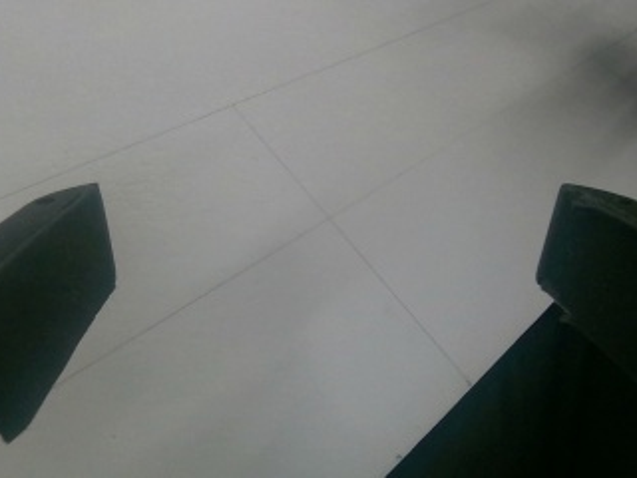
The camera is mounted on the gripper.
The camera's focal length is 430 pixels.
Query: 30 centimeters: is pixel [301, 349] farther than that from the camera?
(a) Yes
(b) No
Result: b
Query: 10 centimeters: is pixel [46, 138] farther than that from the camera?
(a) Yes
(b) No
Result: a
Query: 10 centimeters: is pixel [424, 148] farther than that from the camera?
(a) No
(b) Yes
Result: b
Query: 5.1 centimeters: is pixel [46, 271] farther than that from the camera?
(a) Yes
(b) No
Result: a
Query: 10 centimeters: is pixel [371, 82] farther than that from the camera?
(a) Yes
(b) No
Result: a
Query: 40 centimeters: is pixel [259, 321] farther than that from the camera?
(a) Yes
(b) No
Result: b
